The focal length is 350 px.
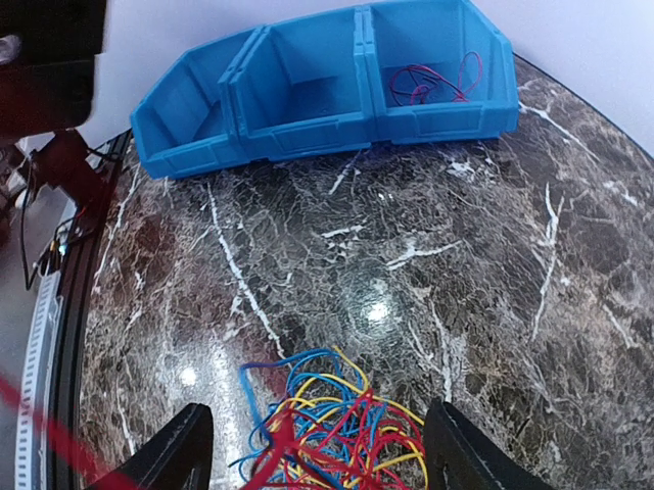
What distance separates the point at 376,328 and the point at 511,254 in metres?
0.132

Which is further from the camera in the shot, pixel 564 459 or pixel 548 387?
pixel 548 387

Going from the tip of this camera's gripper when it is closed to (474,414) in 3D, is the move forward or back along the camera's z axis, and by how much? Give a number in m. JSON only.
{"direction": "forward", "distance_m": 0.112}

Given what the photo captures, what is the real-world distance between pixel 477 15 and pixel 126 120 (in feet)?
2.210

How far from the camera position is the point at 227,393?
10.30 inches

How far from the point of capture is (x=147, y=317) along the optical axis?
12.94 inches

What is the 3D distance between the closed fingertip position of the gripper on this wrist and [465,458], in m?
0.045

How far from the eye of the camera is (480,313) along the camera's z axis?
0.813 ft

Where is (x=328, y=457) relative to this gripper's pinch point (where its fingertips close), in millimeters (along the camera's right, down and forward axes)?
(7, 92, 115)

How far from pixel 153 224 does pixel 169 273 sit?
9.6cm

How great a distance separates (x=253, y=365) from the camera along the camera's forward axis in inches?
10.68

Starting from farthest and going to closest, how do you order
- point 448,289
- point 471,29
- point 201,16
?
point 201,16 → point 471,29 → point 448,289

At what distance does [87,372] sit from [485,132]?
503 mm

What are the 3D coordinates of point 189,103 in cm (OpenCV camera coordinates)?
(-20.3, -22.6, 50.1)

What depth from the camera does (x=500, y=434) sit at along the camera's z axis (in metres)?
0.192

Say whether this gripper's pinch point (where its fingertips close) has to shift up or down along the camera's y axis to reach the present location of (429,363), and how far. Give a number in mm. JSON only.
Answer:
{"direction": "down", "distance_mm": 34}

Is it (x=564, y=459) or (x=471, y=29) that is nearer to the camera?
(x=564, y=459)

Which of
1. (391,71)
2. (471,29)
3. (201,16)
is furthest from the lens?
(201,16)

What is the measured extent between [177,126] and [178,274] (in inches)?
9.69

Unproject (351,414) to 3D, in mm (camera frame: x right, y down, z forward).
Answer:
(24, 120, 228)

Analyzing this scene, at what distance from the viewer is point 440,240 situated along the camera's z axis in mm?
296

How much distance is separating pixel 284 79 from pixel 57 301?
0.468 meters

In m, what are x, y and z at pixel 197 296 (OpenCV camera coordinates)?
(-0.118, 0.050, 0.329)

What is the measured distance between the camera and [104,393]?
28.6 cm

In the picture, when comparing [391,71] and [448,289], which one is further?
[391,71]

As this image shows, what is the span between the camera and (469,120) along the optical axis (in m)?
0.324

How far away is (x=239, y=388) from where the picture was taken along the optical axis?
262 mm
